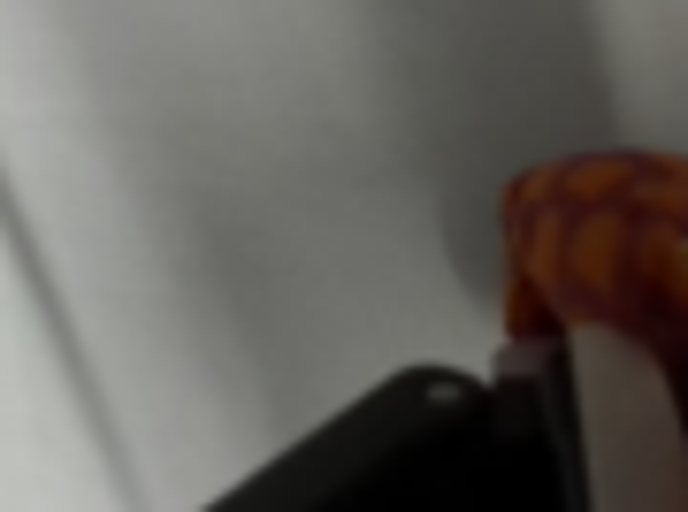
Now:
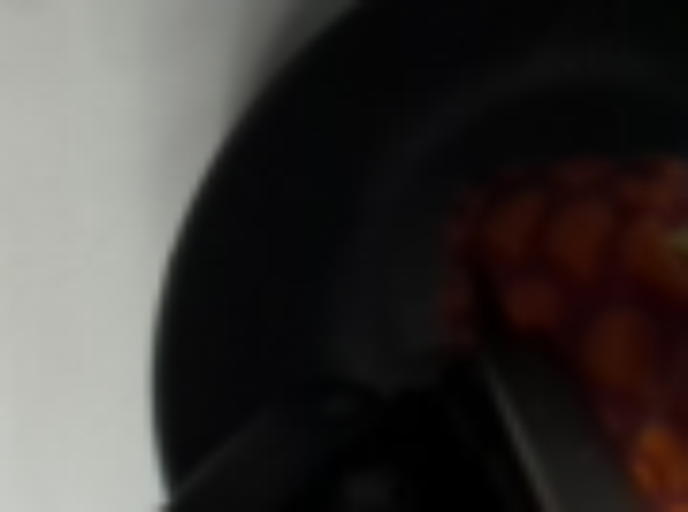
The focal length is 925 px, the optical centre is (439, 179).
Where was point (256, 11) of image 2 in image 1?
out of view
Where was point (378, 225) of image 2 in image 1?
out of view
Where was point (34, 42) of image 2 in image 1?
out of view
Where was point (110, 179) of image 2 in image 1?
out of view
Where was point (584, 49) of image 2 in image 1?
out of view
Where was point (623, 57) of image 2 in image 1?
out of view
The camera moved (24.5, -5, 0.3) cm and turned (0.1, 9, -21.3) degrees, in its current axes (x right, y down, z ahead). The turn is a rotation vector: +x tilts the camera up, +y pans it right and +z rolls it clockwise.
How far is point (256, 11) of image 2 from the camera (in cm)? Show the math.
In image 1: out of view, so can't triangulate
Depth by eye ≈ 19.9 cm
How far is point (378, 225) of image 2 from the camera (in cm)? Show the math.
In image 1: out of view, so can't triangulate
Depth by eye ≈ 20.7 cm
